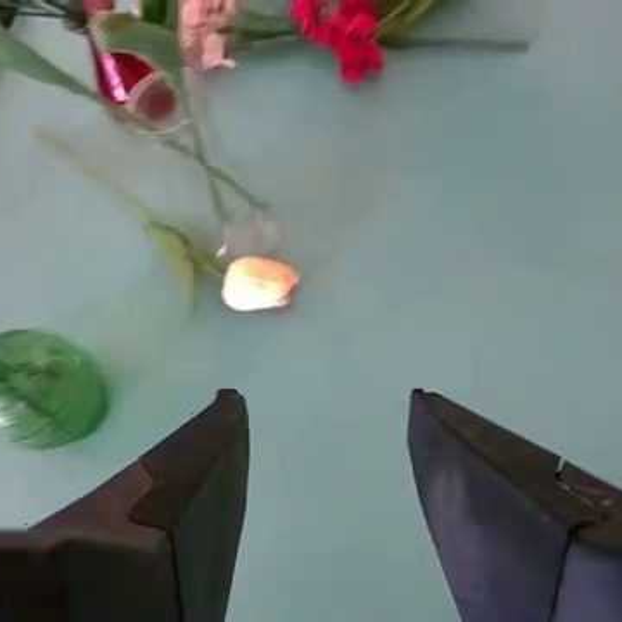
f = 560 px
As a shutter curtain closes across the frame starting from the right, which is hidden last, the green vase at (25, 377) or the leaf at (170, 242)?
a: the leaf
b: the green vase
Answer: b
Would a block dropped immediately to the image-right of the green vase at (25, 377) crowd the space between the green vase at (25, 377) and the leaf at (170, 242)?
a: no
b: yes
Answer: b
